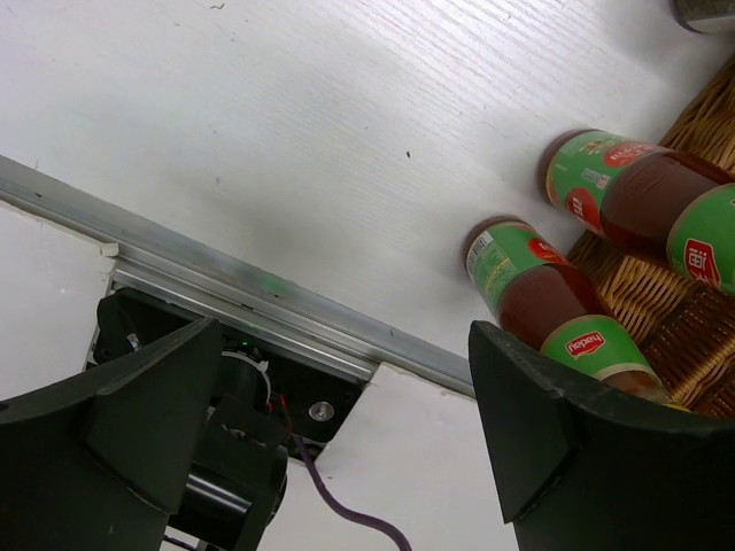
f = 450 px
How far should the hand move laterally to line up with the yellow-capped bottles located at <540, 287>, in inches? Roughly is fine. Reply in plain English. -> The sideways correction needed to align the end effector with the yellow-capped bottles located at <540, 287> is 4 in right.
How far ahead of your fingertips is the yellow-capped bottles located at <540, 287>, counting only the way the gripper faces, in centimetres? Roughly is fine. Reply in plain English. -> In the gripper's forward direction, the gap from the tips to the yellow-capped bottles located at <540, 287> measures 6 cm.
